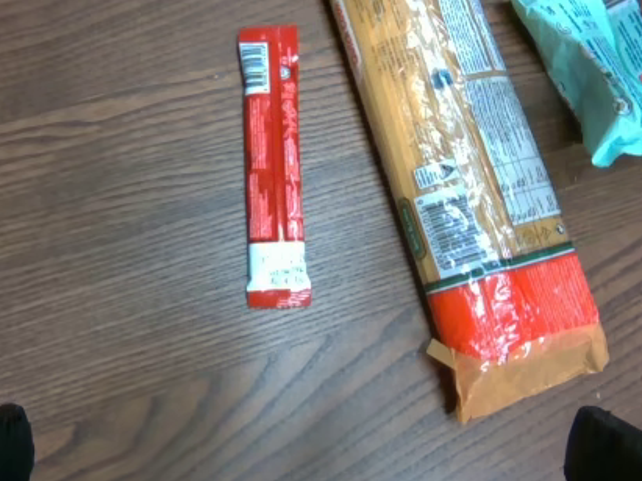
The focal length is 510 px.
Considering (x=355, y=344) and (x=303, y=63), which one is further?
(x=303, y=63)

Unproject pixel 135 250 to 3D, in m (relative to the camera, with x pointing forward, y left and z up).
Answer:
(0.260, 0.097, -0.005)

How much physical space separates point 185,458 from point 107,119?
7.20 inches

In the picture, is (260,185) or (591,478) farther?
(260,185)

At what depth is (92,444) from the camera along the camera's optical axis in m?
0.240

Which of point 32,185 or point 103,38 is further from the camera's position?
point 103,38

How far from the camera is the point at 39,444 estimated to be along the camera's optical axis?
0.235 meters

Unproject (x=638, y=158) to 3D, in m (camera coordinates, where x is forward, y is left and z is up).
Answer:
(0.323, -0.195, 0.050)

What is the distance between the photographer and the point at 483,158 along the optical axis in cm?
26.8

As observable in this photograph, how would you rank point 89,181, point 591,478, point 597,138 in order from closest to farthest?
point 591,478 < point 89,181 < point 597,138

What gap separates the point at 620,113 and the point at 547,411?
0.167m

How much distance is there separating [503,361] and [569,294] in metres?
0.048

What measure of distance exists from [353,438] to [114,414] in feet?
0.400

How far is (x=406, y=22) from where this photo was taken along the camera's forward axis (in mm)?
274

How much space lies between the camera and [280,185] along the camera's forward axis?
27.0cm

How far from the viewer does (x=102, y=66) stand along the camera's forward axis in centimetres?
27.6

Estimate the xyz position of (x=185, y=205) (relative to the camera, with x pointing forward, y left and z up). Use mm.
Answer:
(269, 73, 19)

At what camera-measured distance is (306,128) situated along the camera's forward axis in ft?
0.950

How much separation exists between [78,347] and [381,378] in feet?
0.515

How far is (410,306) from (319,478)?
0.333 feet

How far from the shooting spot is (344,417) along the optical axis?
0.864 feet

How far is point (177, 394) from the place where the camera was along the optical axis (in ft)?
0.823

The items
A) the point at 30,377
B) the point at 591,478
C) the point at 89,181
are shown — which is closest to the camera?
the point at 591,478
